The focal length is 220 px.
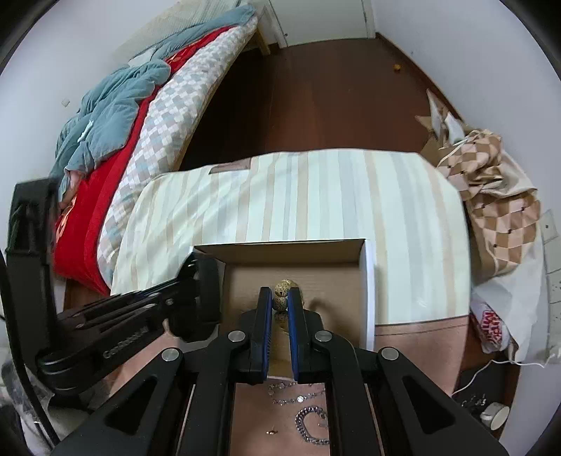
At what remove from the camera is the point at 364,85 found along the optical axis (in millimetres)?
955

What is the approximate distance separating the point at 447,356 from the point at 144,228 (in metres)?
0.51

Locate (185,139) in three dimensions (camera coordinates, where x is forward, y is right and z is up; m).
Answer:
(0.524, -0.263, 0.278)

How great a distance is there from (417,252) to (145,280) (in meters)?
0.40

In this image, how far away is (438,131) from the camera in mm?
495

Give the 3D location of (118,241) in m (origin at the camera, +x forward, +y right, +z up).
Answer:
(0.371, -0.345, -0.007)

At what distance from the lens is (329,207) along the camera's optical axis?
0.27 m

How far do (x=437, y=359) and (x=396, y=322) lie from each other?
0.237ft

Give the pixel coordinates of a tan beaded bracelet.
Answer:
(283, 289)

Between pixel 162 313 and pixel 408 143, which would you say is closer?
pixel 162 313

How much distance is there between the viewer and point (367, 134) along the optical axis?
826mm

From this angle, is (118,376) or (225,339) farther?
(118,376)

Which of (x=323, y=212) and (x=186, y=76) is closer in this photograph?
(x=323, y=212)

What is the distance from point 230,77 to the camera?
1420 millimetres

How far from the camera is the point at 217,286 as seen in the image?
7.99 inches

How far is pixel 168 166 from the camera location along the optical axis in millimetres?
478

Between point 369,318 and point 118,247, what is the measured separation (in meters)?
0.47

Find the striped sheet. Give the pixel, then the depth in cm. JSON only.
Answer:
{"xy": [298, 196], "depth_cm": 28.3}

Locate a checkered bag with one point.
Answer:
[498, 196]

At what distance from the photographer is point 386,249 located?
225 millimetres

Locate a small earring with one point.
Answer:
(271, 432)
